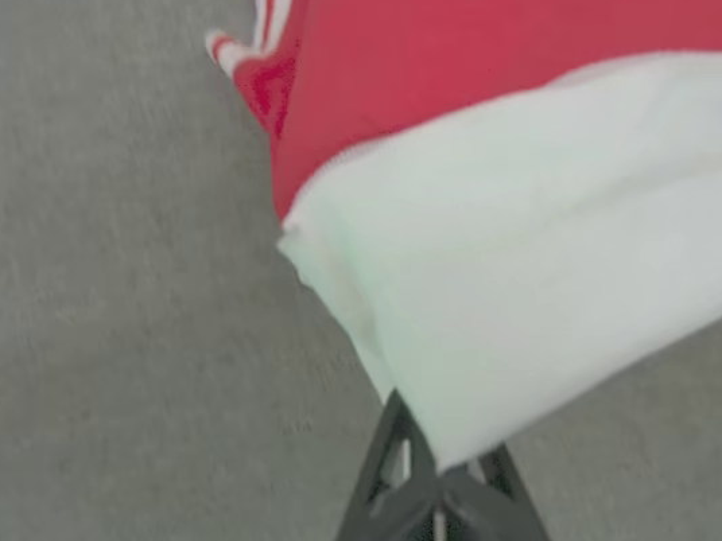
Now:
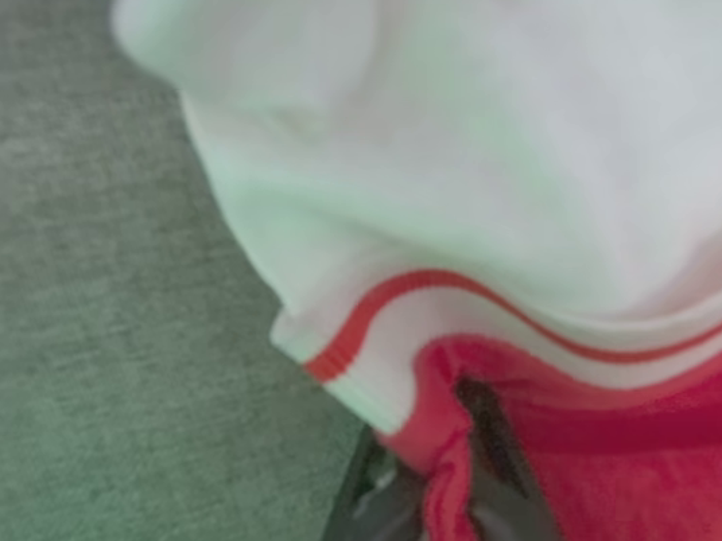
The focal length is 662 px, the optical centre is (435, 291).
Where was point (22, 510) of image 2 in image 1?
[349, 426]
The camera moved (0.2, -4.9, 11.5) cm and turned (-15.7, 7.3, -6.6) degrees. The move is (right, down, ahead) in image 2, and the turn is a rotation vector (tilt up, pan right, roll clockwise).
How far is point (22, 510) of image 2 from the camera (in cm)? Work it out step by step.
In image 1: (349, 426)
Lens distortion: small
Corrected for the turn = (349, 426) rotated by (15.7, -7.3, 6.6) degrees = (258, 228)
Parallax in y = 228 - 510 = -282 px
Pixels from centre = 228 - 291 = -63 px
Depth = (focal length * move down - pixels from centre * move ahead) / parallax = (662 * (-4.9) - (-63) * 11.5) / (-282) = (-3243.8 - (-724.5)) / (-282) = -2519.3 / (-282) = 8.9 cm
